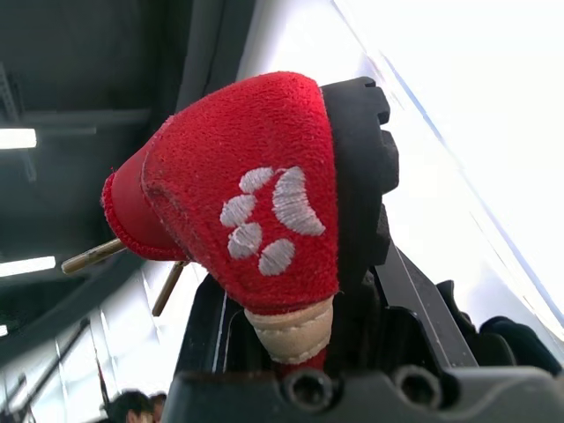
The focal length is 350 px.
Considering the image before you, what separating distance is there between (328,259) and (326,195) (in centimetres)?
1.1

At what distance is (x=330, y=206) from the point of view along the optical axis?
57mm

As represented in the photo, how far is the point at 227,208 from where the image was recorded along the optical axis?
0.188 ft

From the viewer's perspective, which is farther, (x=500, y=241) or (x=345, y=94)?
(x=500, y=241)

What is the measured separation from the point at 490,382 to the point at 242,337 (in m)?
0.041

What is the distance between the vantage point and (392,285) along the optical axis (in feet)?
0.220

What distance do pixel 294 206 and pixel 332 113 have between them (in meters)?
0.019

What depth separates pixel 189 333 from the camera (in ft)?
0.207

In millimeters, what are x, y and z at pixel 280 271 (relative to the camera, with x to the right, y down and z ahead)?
(0, 10, 57)

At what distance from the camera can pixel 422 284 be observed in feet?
0.222

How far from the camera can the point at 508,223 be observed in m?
0.912

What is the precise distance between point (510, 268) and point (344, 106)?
1058mm

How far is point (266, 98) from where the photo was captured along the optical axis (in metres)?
0.061

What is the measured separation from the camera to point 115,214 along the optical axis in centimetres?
8.2

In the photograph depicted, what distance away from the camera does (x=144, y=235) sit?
0.076 metres

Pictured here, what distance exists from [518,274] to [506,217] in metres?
0.155

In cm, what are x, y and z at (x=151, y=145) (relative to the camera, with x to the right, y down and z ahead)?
(-2.6, -1.3, 6.9)

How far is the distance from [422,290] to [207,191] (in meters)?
0.045

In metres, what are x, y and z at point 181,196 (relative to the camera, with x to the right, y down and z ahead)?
(-0.017, -0.002, 0.058)

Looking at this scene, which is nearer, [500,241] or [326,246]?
[326,246]
